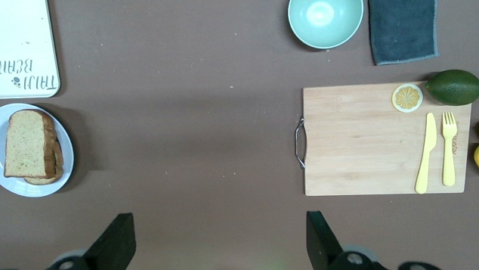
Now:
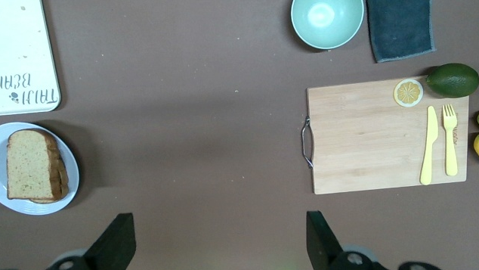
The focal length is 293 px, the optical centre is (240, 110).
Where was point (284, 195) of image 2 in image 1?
[274, 194]
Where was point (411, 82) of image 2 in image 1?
[410, 87]
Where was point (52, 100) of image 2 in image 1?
[52, 86]
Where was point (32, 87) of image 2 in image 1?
[34, 73]
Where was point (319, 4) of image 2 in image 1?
[319, 3]
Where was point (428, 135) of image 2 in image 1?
[426, 143]
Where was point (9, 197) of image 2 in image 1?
[5, 175]
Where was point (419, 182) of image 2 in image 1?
[414, 190]
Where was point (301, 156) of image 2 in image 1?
[293, 156]
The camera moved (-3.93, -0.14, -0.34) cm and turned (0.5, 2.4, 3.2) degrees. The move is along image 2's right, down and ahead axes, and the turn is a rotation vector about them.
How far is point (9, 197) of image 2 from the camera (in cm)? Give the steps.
Same point in image 1: (5, 175)
Lens distortion: small
Without the rotation = (5, 175) rotated by (-0.5, -2.4, -3.2) degrees = (-12, 194)
Shift in x = -12 - 9 = -21 px
Pixels from centre = -12 - 240 = -252 px
Depth = (focal length · move right - pixels from centre · move ahead) / shift = (293 · (-3.93) - (-252) · (-0.34)) / (-21) = (-1151.49 - 85.68) / (-21) = -1237.17 / (-21) = 58.9 cm
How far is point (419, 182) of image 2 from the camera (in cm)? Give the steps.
Same point in image 1: (414, 190)
Lens distortion: small
Without the rotation = (414, 190) rotated by (-0.5, -2.4, -3.2) degrees = (402, 182)
Shift in x = 402 - 419 = -17 px
Pixels from centre = 402 - 240 = 162 px
Depth = (focal length · move right - pixels from centre · move ahead) / shift = (293 · (-3.93) - 162 · (-0.34)) / (-17) = (-1151.49 - (-55.08)) / (-17) = -1096.41 / (-17) = 64.5 cm
